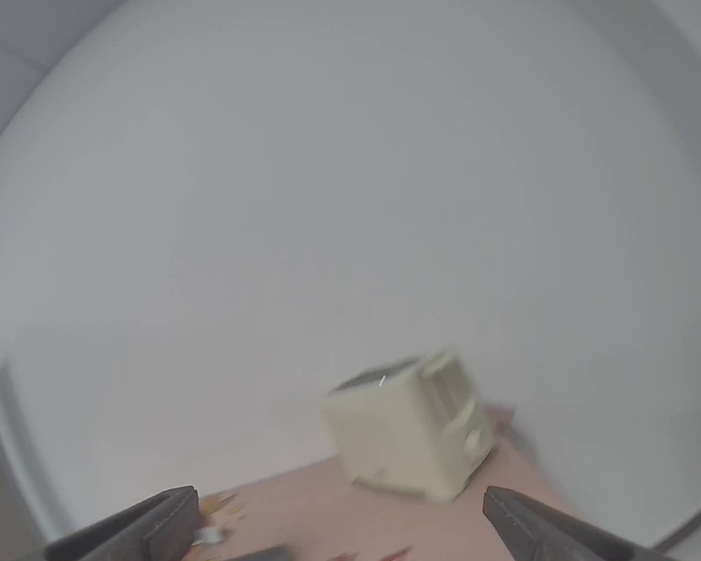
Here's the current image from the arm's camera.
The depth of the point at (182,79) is 800 mm.
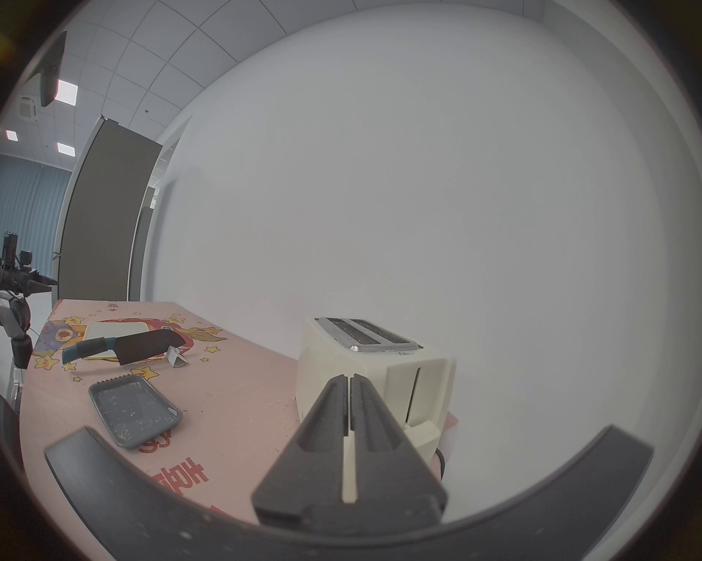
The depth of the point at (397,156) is 426 mm.
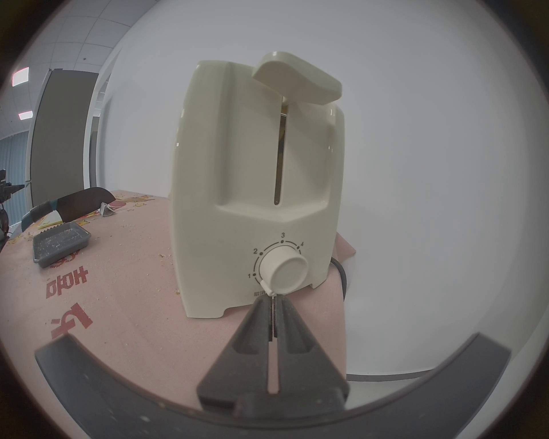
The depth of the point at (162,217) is 279 mm.
